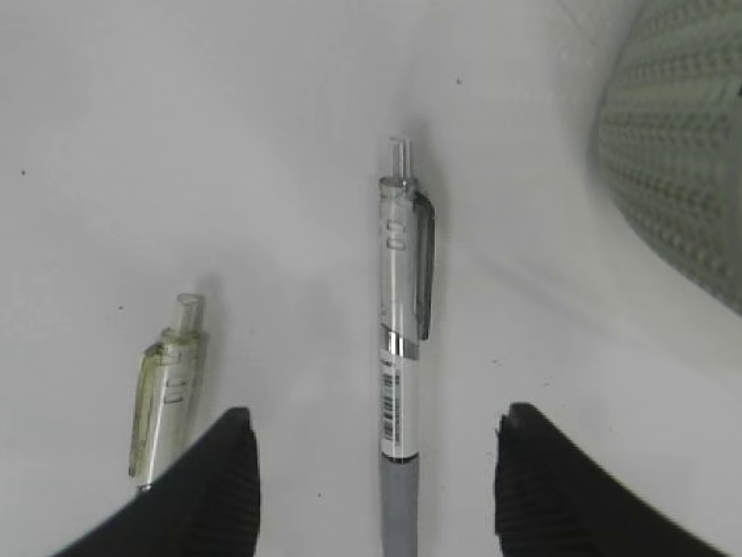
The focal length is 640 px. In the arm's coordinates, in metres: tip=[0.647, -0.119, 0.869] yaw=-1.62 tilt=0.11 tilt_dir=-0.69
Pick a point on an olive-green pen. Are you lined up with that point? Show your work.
Olive-green pen: at (166, 394)
Spot straight below the gripper: (354, 291)
Offset right in the picture ≈ -0.054 m
Offset up in the picture ≈ -0.026 m
Picture right, in the arm's axes = (cos(yaw), sin(yaw)) = (cos(-1.62), sin(-1.62)) = (-0.049, -0.999)
Picture up, in the arm's axes = (-sin(yaw), cos(yaw)) = (0.999, -0.049)
Move = offset right × picture right + offset up × picture up = -0.054 × (-0.049, -0.999) + (-0.026) × (0.999, -0.049) = (-0.023, 0.055) m
New position = tip + move = (0.647, -0.119) + (-0.023, 0.055) = (0.624, -0.064) m
Distance to move = √((-0.023)² + 0.055²) = 0.060 m
Lined up (within 0.02 m)? 0.060 ≥ 0.02, so no
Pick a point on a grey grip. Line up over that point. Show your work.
Grey grip: at (399, 512)
Spot straight below the gripper: (354, 291)
Offset right in the picture ≈ 0.012 m
Offset up in the picture ≈ -0.067 m
Picture right, in the arm's axes = (cos(yaw), sin(yaw)) = (cos(-1.62), sin(-1.62)) = (-0.049, -0.999)
Picture up, in the arm's axes = (-sin(yaw), cos(yaw)) = (0.999, -0.049)
Move = offset right × picture right + offset up × picture up = 0.012 × (-0.049, -0.999) + (-0.067) × (0.999, -0.049) = (-0.068, -0.009) m
New position = tip + move = (0.647, -0.119) + (-0.068, -0.009) = (0.579, -0.128) m
Distance to move = √((-0.068)² + (-0.009)²) = 0.069 m
Lined up already (within 0.02 m)? 0.069 ≥ 0.02, so no
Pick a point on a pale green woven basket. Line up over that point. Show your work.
Pale green woven basket: at (694, 156)
Spot straight below the gripper: (354, 291)
Offset right in the picture ≈ 0.054 m
Offset up in the picture ≈ 0.050 m
Picture right, in the arm's axes = (cos(yaw), sin(yaw)) = (cos(-1.62), sin(-1.62)) = (-0.049, -0.999)
Picture up, in the arm's axes = (-sin(yaw), cos(yaw)) = (0.999, -0.049)
Move = offset right × picture right + offset up × picture up = 0.054 × (-0.049, -0.999) + 0.050 × (0.999, -0.049) = (0.047, -0.056) m
New position = tip + move = (0.647, -0.119) + (0.047, -0.056) = (0.694, -0.175) m
Distance to move = √(0.047² + (-0.056)²) = 0.073 m
Lined up already (within 0.02 m)? 0.073 ≥ 0.02, so no
